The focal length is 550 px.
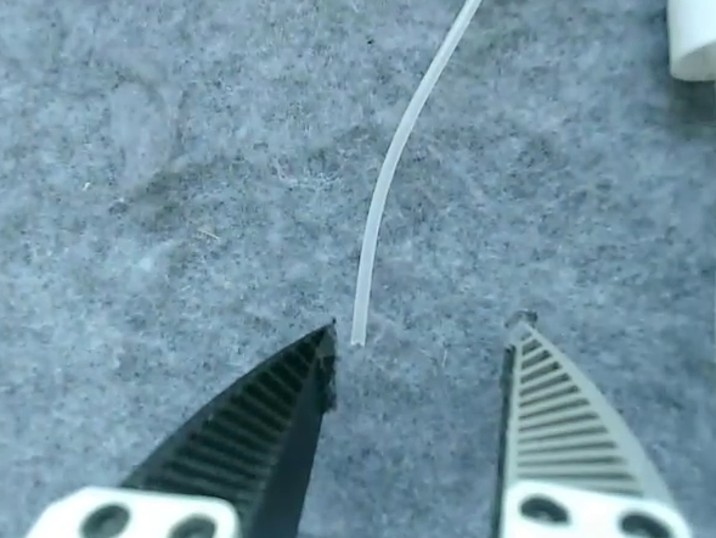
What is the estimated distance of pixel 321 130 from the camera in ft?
0.544

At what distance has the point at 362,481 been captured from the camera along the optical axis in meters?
0.161

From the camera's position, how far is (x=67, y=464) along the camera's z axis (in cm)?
16.6

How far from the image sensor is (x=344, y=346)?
16.3cm

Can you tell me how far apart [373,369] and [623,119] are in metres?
0.103

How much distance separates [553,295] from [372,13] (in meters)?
0.100

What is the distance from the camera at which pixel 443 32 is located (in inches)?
6.48

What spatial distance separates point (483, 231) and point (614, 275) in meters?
0.039

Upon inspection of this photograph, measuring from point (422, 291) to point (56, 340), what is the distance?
11.3 cm

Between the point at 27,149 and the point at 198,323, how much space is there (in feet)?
0.259

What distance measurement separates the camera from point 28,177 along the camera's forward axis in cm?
17.2

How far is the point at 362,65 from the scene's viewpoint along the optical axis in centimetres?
16.6

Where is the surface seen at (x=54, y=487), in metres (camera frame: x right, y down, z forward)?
(-0.092, 0.066, 0.166)

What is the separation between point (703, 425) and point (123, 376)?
0.549 ft

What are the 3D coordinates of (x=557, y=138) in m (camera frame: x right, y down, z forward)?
(0.059, -0.039, 0.162)

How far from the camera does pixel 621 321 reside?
6.24 inches

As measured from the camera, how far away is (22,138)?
17.3 cm

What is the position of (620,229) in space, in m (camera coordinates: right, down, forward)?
(0.076, -0.011, 0.160)
